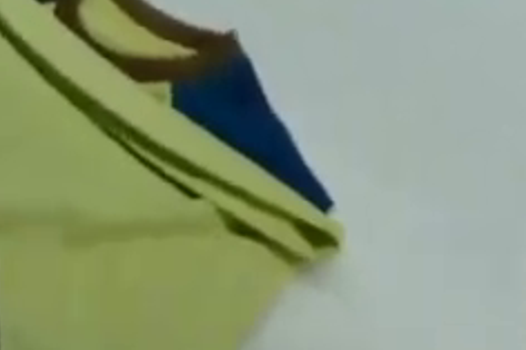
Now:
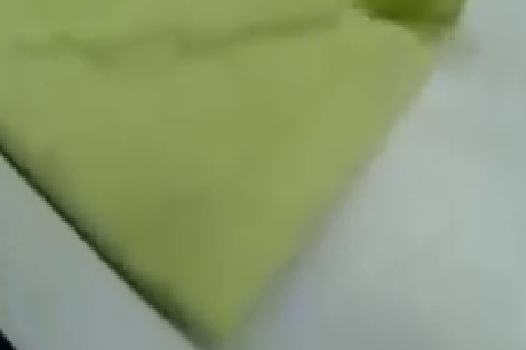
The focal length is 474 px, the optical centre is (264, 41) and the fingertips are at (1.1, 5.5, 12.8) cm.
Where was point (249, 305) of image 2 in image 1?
out of view
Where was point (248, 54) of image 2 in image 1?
[125, 255]
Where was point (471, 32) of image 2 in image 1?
[348, 260]
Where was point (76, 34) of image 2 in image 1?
out of view
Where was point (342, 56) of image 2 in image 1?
[213, 272]
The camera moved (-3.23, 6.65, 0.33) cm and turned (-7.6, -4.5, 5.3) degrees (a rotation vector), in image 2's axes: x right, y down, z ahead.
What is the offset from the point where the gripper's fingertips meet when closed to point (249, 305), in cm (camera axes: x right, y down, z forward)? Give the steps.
In image 1: out of view, so can't triangulate
Depth by eye ≈ 14.1 cm
Right of the camera ≈ -0.5 cm
Down from the camera ≈ 8.9 cm
From the fingertips = (right, down, depth) - fingertips = (-0.5, 8.9, 14.1) - (1.1, 5.5, 12.8) = (-1.6, 3.4, 1.3) cm
Between the fingers? no
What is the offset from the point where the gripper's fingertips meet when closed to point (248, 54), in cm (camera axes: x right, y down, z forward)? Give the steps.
In image 1: (125, 255)
Lens distortion: too large to triangulate
Depth by eye ≈ 20.5 cm
Right of the camera = (x - centre x) × depth / focal length = (248 - 264) × 20.5 / 474 = -0.7 cm
Down from the camera = (y - centre y) × depth / focal length = (54 - 41) × 20.5 / 474 = 0.6 cm
From the fingertips = (right, down, depth) - fingertips = (-0.7, 0.6, 20.5) - (1.1, 5.5, 12.8) = (-1.8, -4.9, 7.7) cm
Between the fingers? no
